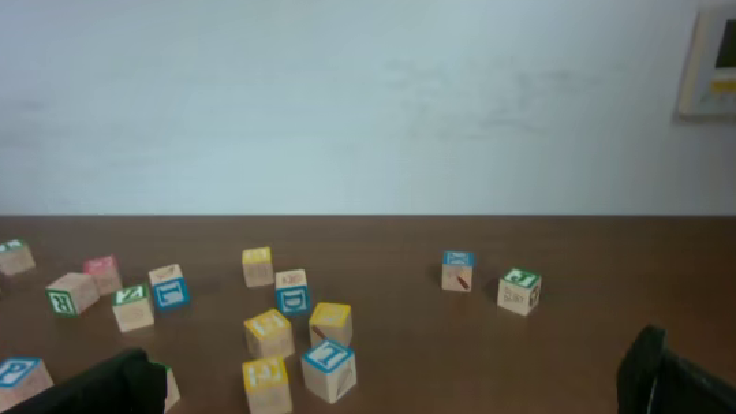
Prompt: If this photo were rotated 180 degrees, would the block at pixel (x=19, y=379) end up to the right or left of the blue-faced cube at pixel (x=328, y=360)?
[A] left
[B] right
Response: [B] right

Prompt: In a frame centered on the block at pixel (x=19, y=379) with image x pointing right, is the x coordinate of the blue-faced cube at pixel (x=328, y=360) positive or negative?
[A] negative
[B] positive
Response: [B] positive

